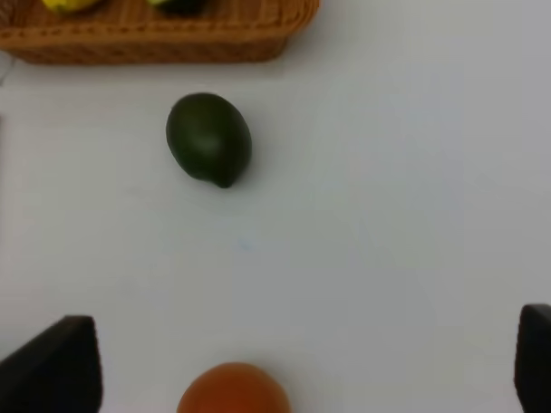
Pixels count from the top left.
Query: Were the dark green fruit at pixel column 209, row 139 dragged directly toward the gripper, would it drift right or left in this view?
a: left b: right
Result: b: right
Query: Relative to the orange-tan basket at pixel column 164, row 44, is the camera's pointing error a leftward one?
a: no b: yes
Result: a: no
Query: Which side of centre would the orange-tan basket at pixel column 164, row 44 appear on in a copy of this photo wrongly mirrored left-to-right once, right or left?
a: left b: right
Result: b: right
